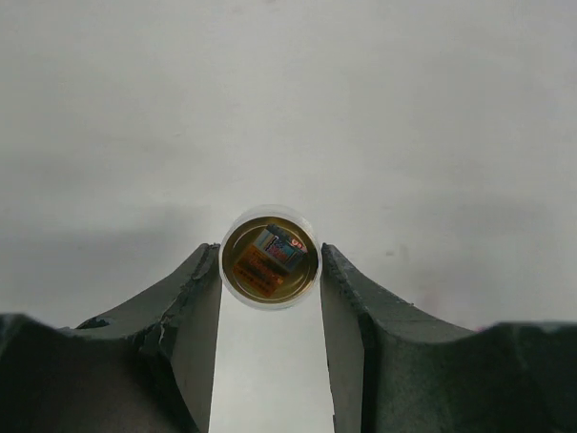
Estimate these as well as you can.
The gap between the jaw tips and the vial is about 12 millimeters.
